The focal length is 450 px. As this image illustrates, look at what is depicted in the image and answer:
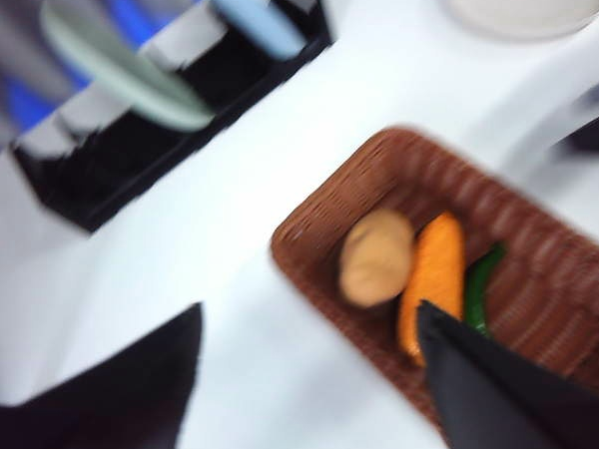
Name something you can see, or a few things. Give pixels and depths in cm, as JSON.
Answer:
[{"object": "basket", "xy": [542, 274], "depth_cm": 39.8}]

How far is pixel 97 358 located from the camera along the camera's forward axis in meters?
0.493

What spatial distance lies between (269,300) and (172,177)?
0.212 m

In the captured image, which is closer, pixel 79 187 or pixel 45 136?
pixel 79 187

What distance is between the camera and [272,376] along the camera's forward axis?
1.438ft

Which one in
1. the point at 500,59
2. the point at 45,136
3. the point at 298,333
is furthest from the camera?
the point at 45,136

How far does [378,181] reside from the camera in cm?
46.5

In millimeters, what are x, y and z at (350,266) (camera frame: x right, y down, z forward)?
(43, 36, 381)

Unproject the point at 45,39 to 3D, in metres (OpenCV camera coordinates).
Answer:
(-0.339, -0.247, 0.615)

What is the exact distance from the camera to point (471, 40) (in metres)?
0.546

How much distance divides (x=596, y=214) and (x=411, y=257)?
0.622 feet

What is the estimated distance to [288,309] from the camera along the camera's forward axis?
1.516 feet

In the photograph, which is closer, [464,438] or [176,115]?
[464,438]

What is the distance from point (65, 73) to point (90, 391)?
2.250 feet

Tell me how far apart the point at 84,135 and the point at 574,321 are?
0.625 metres

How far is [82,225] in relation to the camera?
0.543m

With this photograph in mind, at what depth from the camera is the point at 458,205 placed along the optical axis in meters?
0.434

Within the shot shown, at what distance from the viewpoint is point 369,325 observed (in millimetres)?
424
